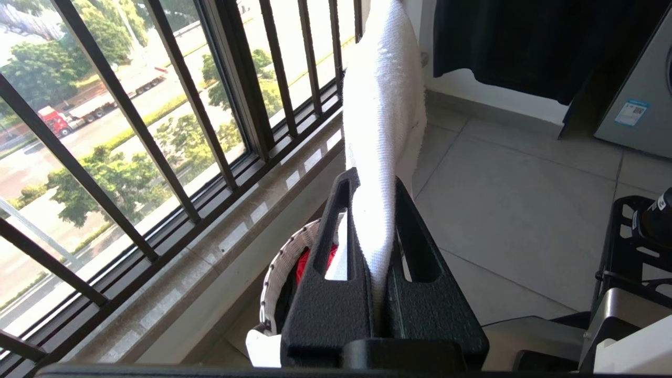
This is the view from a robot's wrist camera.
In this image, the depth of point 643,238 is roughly 55.1 centimetres.
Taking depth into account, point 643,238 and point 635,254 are 3.1 centimetres apart.
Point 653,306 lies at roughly 47.5 centimetres from the camera.
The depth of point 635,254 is 54.6 centimetres.
